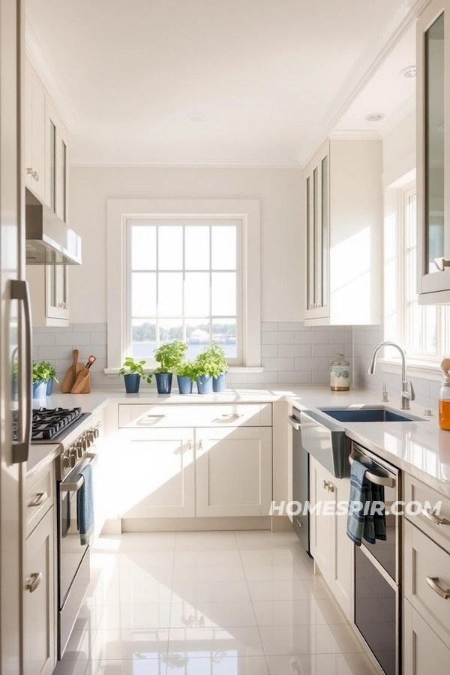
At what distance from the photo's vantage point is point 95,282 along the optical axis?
14.2ft

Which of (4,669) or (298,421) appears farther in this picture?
(298,421)

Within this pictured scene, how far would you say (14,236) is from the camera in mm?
1400

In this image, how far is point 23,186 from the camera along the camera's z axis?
58.6 inches

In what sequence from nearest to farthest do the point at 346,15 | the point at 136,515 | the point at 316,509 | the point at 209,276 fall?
the point at 346,15 → the point at 316,509 → the point at 136,515 → the point at 209,276

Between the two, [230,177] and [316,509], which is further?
[230,177]

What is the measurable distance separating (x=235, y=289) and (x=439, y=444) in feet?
8.66

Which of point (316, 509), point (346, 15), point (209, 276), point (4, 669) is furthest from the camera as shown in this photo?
point (209, 276)

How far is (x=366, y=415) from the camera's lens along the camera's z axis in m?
3.21

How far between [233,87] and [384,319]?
5.47 ft

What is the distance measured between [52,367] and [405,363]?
2.58 meters

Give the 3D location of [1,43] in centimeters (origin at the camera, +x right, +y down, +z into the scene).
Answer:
(-51, -66, 129)

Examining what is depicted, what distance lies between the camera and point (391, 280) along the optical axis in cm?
361

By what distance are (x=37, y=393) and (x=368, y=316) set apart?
7.23 feet

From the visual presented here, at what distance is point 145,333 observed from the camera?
14.5 feet

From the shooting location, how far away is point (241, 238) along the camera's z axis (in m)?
4.47

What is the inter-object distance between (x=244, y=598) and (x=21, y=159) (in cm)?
233

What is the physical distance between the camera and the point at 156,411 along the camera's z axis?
3795 mm

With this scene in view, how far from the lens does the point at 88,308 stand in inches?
170

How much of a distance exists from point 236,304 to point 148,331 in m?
0.72

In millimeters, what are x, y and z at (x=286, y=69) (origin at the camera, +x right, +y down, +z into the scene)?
(311, -1362, 2916)

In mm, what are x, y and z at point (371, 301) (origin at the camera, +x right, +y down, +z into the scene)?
(939, -233, 3678)

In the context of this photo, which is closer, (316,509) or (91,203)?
(316,509)
